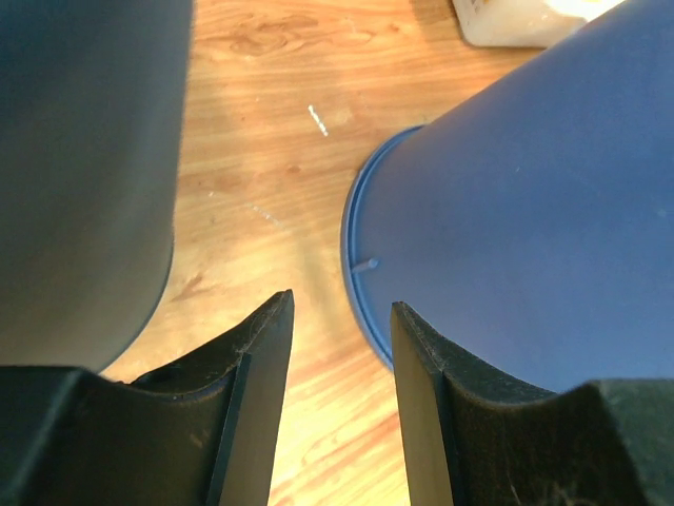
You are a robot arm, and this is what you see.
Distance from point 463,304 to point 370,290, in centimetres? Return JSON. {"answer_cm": 8.0}
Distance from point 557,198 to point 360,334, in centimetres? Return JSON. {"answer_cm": 17.1}
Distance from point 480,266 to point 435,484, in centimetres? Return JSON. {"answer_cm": 14.4}
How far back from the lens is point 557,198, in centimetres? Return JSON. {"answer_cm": 16.7}
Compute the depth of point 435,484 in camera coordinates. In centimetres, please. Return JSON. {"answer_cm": 7.5}
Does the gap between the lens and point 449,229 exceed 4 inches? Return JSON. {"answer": true}
